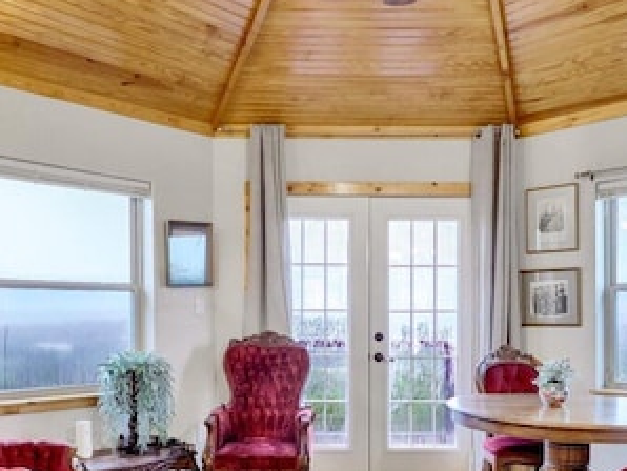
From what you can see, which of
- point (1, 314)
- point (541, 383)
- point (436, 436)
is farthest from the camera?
point (436, 436)

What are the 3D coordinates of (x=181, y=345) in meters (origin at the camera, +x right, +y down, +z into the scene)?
(-0.92, 0.78, 5.07)

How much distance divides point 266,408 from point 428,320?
1.37 meters

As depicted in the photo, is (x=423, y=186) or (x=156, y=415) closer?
(x=156, y=415)

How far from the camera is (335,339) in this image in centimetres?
526

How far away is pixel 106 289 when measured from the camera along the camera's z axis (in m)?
4.82

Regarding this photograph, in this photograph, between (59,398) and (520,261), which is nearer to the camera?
(59,398)

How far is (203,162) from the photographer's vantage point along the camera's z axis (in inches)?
211

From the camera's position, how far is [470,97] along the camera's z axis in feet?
17.3

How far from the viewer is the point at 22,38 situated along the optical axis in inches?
172

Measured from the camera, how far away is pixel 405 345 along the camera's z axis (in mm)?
5246

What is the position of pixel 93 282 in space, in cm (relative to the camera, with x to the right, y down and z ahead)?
(-143, 32, 476)

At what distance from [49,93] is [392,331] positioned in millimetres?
2759

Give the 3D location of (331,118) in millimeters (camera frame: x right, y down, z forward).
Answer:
(130, -821, 5407)

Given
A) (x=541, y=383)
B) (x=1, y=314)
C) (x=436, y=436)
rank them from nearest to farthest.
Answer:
(x=541, y=383) → (x=1, y=314) → (x=436, y=436)

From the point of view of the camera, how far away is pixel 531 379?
454cm

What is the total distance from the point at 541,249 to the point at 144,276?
9.10ft

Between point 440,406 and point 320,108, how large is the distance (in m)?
2.32

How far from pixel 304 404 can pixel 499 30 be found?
2.80m

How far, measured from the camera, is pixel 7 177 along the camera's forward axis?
4.43m

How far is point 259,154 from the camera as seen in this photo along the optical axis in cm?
527

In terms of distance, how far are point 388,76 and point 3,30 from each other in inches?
95.7

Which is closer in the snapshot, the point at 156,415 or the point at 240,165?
the point at 156,415
